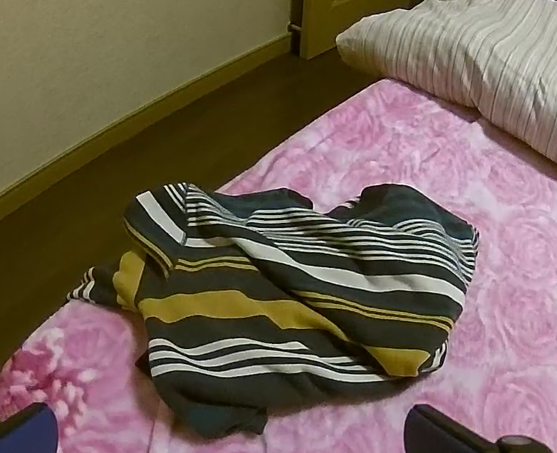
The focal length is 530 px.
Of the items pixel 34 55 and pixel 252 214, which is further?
pixel 34 55

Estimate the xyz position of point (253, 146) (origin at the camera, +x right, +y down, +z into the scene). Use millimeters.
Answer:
(-72, -242, 1584)

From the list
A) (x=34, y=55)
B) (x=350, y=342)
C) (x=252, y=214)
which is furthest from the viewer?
(x=34, y=55)

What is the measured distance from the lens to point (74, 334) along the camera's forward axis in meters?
0.510

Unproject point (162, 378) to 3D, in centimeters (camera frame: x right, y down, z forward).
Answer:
(-10.1, 13.2, 44.3)

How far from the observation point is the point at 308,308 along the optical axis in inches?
19.94

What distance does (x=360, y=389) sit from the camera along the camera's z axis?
475 millimetres

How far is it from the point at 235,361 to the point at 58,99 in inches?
42.25

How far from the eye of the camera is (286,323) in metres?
0.499

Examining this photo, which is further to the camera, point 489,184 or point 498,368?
point 489,184

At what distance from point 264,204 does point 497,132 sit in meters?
0.433

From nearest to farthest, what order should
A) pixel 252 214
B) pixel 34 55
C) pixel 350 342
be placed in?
pixel 350 342, pixel 252 214, pixel 34 55

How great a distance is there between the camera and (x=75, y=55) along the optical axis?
4.069 feet

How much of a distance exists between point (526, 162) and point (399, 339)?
461 mm

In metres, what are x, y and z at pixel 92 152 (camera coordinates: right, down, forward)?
(-0.534, -0.224, 1.470)

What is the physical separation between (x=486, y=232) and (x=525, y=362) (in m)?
0.194

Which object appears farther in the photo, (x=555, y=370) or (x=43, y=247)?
(x=43, y=247)

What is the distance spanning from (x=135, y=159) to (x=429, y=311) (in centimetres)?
120.3

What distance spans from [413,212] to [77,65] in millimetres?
1038

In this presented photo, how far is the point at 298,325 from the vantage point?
0.500 m

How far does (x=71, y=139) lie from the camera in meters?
1.387

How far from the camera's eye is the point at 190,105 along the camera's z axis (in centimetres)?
168.8

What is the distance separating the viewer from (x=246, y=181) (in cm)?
68.0
